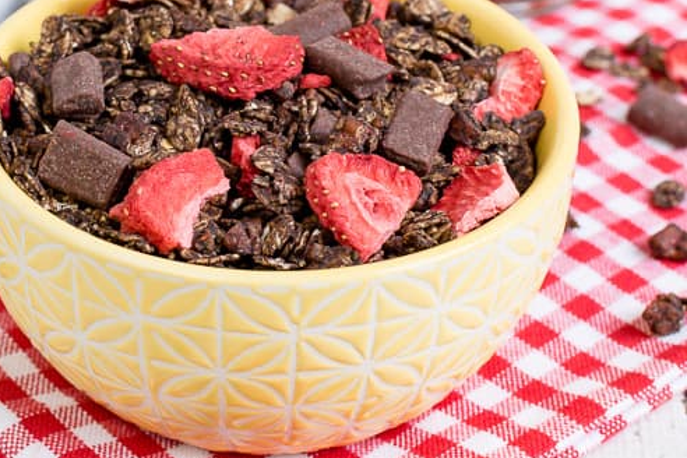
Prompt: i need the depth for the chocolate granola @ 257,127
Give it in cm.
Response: around 44.5 cm

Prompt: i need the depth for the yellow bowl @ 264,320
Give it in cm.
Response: around 40.9 cm

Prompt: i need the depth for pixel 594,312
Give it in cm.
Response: around 48.0 cm

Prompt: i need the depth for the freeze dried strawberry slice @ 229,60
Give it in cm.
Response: around 45.2 cm

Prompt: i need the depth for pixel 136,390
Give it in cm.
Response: around 42.4 cm

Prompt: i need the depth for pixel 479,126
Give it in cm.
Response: around 44.9 cm

